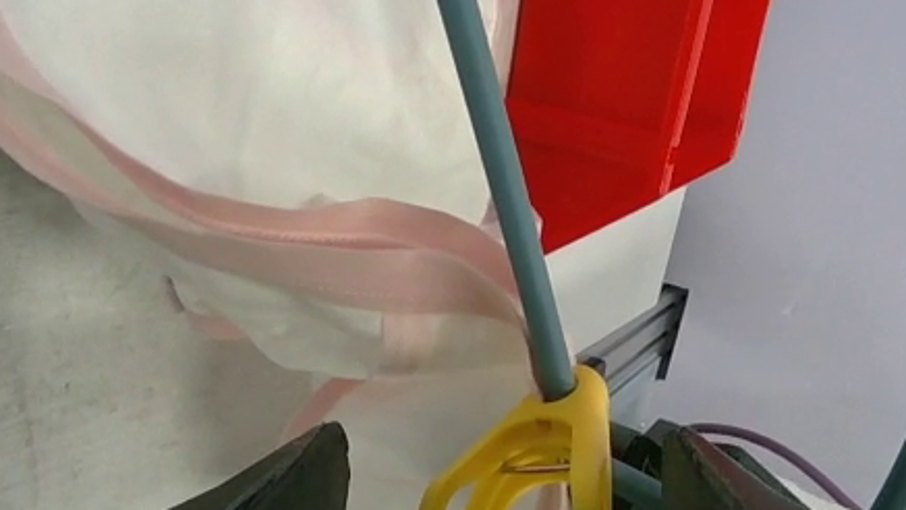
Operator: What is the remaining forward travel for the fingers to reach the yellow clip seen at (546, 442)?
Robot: 0.6 cm
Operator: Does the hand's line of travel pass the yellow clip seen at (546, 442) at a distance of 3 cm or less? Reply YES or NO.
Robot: YES
